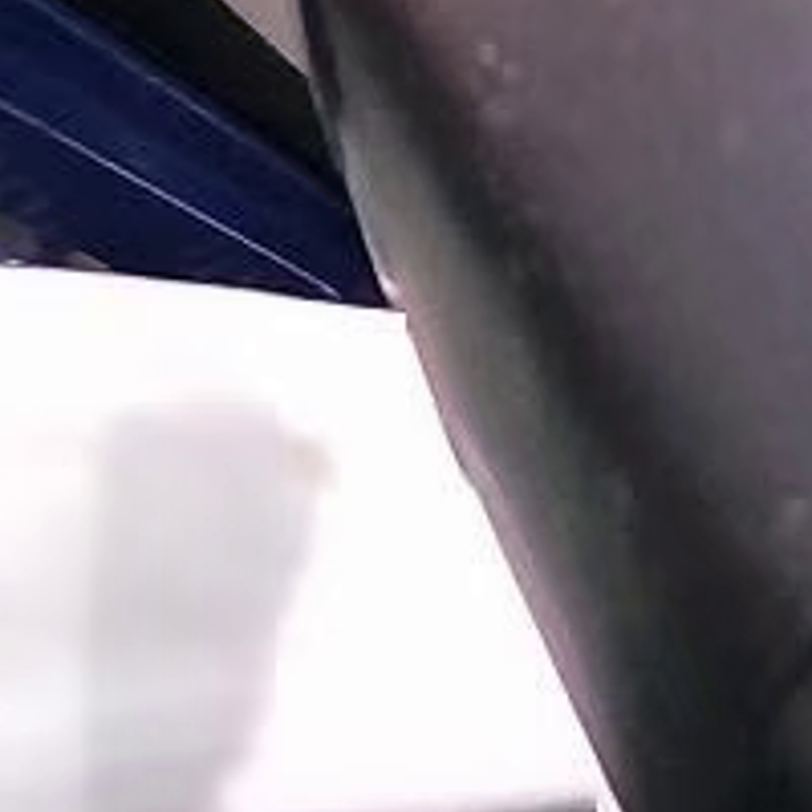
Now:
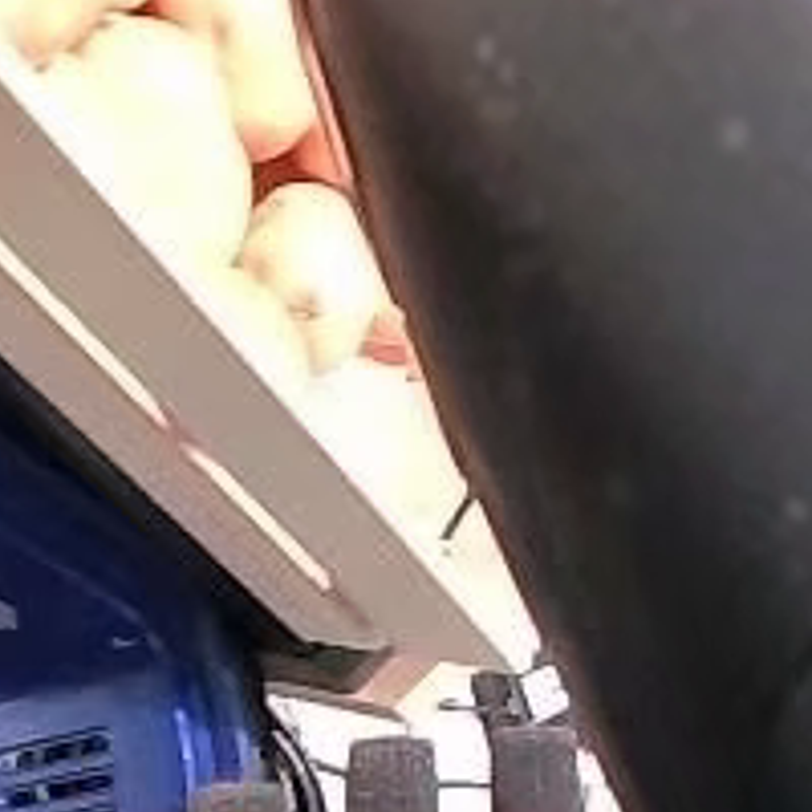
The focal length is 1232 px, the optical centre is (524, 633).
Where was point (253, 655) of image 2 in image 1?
hidden
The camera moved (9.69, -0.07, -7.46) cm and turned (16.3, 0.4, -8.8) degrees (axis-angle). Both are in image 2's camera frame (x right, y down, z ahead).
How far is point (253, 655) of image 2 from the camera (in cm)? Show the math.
In image 1: hidden, so can't triangulate
Estimated depth ~ 49.6 cm
